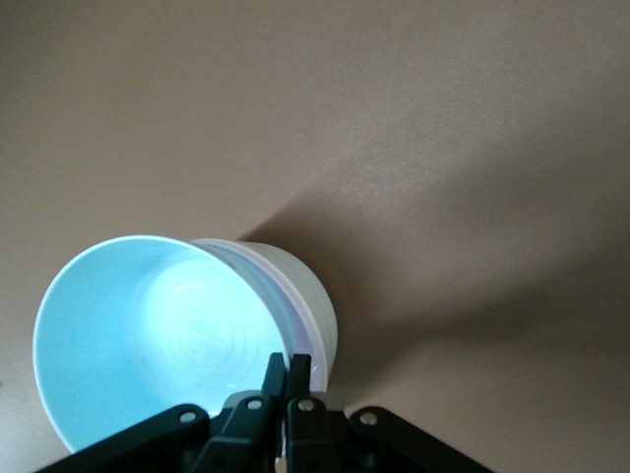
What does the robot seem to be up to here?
It seems to be gripping or handling some stacked round containers.
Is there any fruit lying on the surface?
No, there's no fruit.
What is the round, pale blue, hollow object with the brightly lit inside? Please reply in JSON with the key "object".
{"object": "cup or bowl"}
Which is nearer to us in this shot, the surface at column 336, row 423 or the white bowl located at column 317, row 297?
Closer: the surface at column 336, row 423
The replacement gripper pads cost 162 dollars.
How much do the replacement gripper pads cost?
The replacement gripper pads cost 162 dollars.
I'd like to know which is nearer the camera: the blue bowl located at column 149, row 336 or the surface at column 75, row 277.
The surface at column 75, row 277 is in front.
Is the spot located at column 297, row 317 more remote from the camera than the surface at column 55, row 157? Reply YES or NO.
NO.
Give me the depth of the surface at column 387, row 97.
About 19.0 cm.
